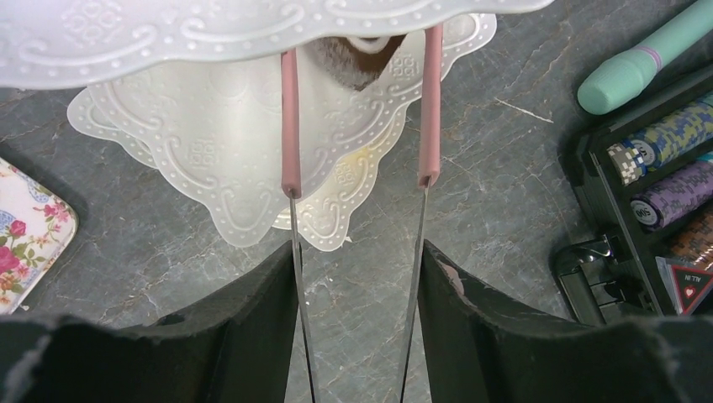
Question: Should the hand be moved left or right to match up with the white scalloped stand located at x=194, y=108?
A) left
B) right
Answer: A

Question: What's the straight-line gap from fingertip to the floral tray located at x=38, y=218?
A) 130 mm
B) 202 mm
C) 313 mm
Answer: C

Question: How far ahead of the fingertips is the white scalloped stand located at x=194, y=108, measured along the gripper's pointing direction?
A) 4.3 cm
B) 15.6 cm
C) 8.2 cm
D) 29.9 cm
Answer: C

